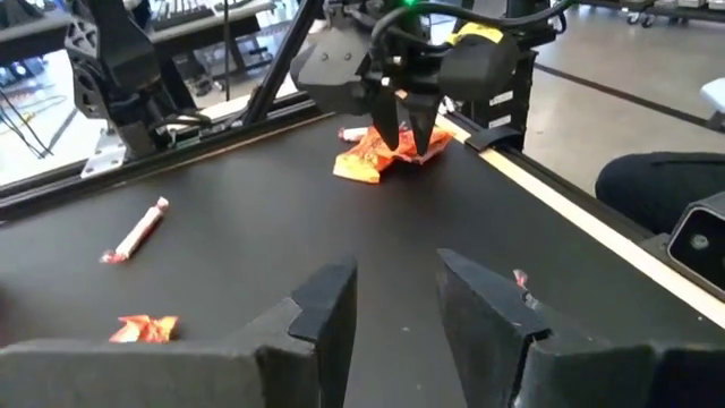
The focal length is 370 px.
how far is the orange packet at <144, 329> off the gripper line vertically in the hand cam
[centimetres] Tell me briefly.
Estimate: 10.9 centimetres down.

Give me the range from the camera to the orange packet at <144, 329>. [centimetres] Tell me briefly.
25.1 centimetres from the camera.

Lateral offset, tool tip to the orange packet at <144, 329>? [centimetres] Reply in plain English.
Roughly 16.3 centimetres to the left for the orange packet at <144, 329>.

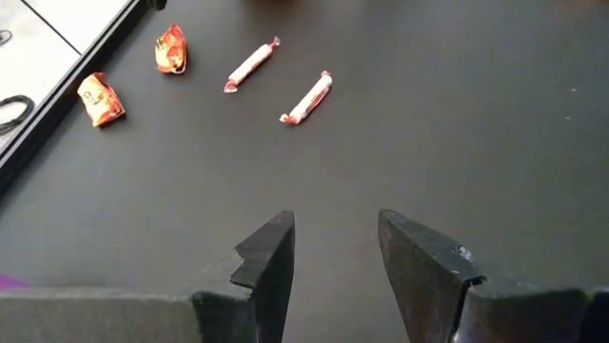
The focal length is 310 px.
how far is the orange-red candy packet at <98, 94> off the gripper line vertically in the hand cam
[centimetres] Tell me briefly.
Estimate: 2.2 centimetres up.

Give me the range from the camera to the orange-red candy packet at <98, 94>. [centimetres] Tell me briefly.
34.7 centimetres from the camera.

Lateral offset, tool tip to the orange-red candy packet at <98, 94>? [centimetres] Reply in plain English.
Roughly 24.8 centimetres to the left for the orange-red candy packet at <98, 94>.

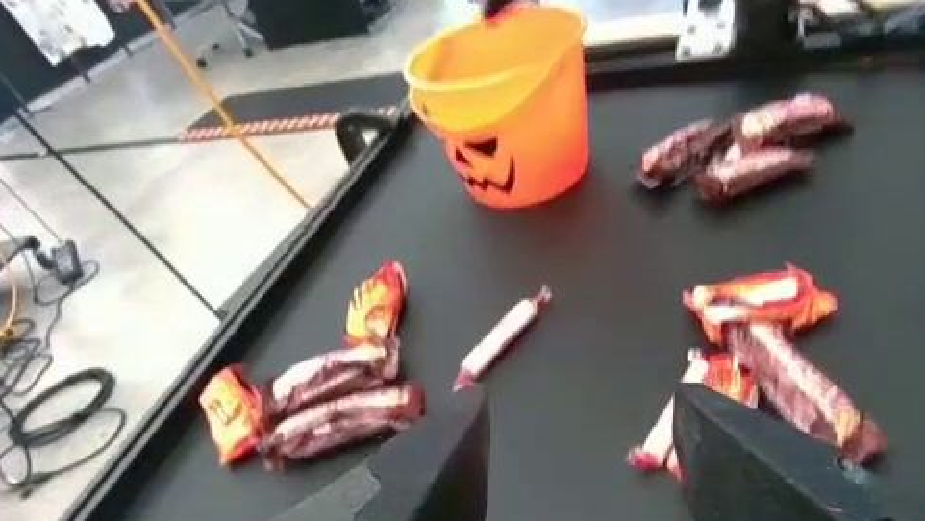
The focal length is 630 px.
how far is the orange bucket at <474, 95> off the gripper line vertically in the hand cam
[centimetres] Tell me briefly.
Estimate: 5.0 centimetres up.

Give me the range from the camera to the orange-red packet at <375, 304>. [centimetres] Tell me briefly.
43.7 centimetres from the camera.

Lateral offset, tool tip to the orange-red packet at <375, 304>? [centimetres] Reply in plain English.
Roughly 11.5 centimetres to the left for the orange-red packet at <375, 304>.

